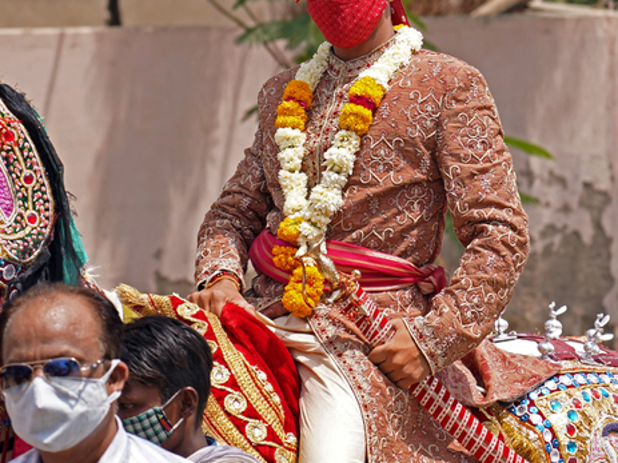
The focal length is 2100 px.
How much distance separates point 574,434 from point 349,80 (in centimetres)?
121

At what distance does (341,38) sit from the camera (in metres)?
5.96

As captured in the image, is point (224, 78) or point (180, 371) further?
point (224, 78)

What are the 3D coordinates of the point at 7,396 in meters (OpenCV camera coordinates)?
(-0.55, 0.30, 3.85)

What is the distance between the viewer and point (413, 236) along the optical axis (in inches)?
231

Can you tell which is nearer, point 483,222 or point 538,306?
point 483,222

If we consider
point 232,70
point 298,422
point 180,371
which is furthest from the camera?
point 232,70

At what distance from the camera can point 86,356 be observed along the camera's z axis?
3920 millimetres

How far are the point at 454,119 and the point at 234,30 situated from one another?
772 centimetres

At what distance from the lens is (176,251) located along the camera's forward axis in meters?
13.4

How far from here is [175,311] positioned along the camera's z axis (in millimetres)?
5548

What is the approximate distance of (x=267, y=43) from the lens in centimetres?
1298

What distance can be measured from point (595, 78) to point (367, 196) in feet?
25.8

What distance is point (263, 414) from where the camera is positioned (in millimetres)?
5411

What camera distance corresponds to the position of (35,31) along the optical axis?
43.1 feet

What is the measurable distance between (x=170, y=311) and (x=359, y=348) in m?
0.53

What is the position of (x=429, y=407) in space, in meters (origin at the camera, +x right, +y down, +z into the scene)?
(0.32, 0.47, 5.62)

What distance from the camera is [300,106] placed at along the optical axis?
6187 mm

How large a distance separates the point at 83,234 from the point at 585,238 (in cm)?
322

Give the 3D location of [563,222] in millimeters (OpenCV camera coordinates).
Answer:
(1641, -60, 13532)

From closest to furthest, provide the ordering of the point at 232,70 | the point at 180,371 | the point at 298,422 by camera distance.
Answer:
the point at 180,371
the point at 298,422
the point at 232,70

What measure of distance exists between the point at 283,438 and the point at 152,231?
8034mm
